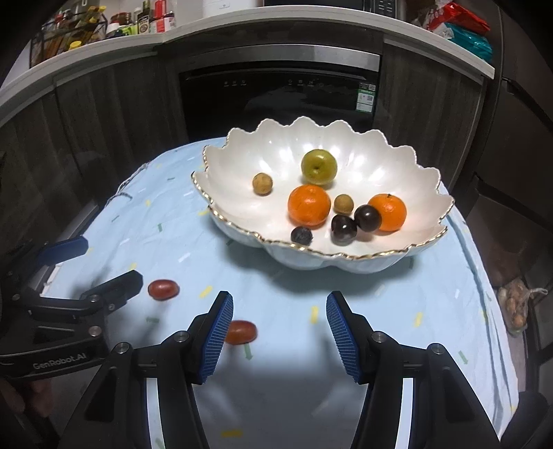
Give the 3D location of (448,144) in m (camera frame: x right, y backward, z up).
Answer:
(0.496, -0.435, 0.278)

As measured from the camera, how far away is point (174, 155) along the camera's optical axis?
1.206ft

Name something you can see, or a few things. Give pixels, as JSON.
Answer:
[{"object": "bowl", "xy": [221, 210]}]

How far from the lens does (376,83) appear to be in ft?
1.295

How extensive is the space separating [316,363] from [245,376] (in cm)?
5.3

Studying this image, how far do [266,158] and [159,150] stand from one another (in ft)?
1.623

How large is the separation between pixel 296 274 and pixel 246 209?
9.6 centimetres

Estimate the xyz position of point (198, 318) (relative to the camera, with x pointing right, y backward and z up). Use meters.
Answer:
(-0.039, -0.091, -0.038)

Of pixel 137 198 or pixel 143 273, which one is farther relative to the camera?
pixel 137 198

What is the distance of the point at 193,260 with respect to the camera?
7.91 inches

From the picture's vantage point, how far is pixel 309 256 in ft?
0.421

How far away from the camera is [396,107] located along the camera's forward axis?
1.396 ft

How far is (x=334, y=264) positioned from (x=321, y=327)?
5.4 centimetres

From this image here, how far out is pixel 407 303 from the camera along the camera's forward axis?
0.164 m

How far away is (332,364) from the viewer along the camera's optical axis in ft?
0.442

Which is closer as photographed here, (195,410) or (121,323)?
(195,410)

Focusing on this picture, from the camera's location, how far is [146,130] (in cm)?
48.4

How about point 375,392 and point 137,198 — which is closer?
point 375,392
